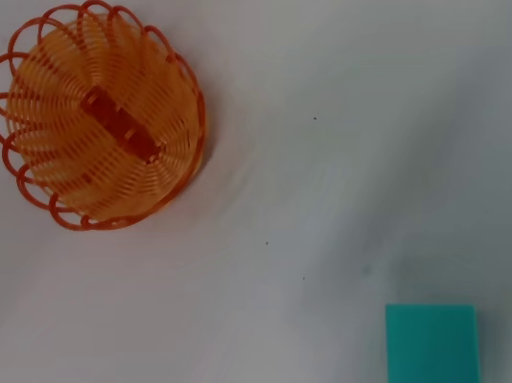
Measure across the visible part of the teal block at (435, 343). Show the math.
True size: about 4.2 cm
Edges: (387, 343), (477, 343)
Size in the image = 477 - 387 = 90 px
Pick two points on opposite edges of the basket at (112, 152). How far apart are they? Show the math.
True size: about 15.4 cm
Edges: (44, 14), (149, 215)
Size in the image = sqrt((149 - 44)^2 + (215 - 14)^2) = 227 px
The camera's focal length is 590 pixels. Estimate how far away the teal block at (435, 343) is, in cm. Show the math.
Distance = focal length * true size / size in the image = 590 * 4.2 / 90 = 27.5 cm
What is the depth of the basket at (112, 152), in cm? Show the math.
Distance = focal length * true size / size in the image = 590 * 15.4 / 227 = 40.0 cm
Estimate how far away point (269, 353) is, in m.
0.34
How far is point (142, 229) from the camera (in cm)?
37.2
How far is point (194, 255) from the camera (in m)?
0.36
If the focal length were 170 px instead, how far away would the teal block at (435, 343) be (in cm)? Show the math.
Distance = focal length * true size / size in the image = 170 * 4.2 / 90 = 7.9 cm
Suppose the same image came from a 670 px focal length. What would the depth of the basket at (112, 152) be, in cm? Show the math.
Distance = focal length * true size / size in the image = 670 * 15.4 / 227 = 45.5 cm
